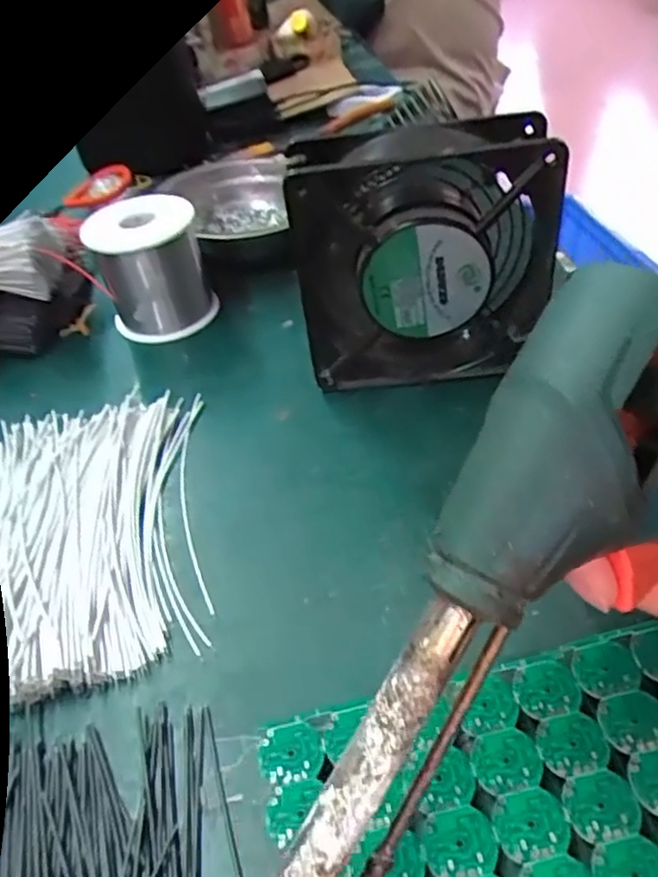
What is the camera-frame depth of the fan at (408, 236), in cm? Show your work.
Opposite edges: (283, 192), (565, 192)
Actual size parallel to the image plane ≈ 14.0 cm
Size in pixels = 565 − 283 = 282 px
Focal length ≈ 660 px
Distance from the camera = focal length × actual size / size in pixels = 660 × 14.0 / 282 = 32.8 cm
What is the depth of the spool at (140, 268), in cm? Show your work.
Opposite edges: (130, 197), (169, 342)
Actual size parallel to the image plane ≈ 9.3 cm
Size in pixels = √((169 − 130)² + (342 − 197)²) = 150 px
Distance from the camera = focal length × actual size / size in pixels = 660 × 9.3 / 150 = 40.9 cm
